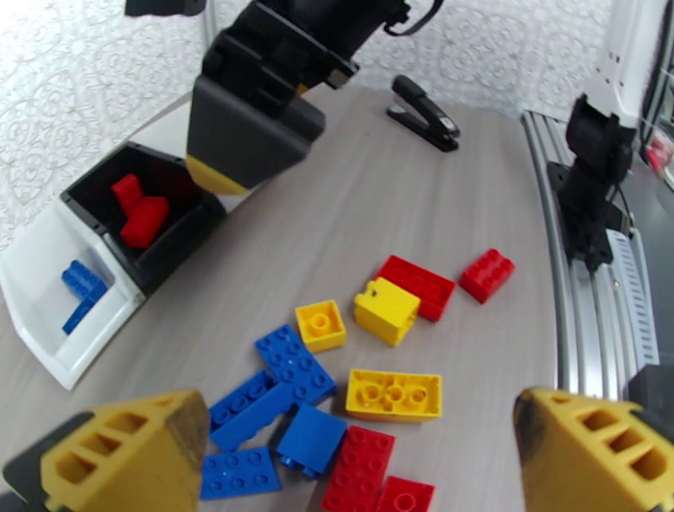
(1) Counting pixel columns from the left edge, does the single red brick at [486, 274] come before the middle column?
Solution: No
(2) To set a cup down right next to the single red brick at [486, 274], which side of the image should it go on, right or left?
Solution: Right
(3) Treating the image as a 2D array with row 0 at the bottom, is the long red brick at [419, 286] in a lower-numbered row than the flat yellow brick at [393, 394]?
Solution: No
(4) With respect to the long red brick at [419, 286], does a rightward slide of the gripper in the camera image move it toward it or away from it?
Solution: Toward it
(5) Swiping the long red brick at [419, 286] toward the gripper: right or left, from the camera's view?
Solution: Left
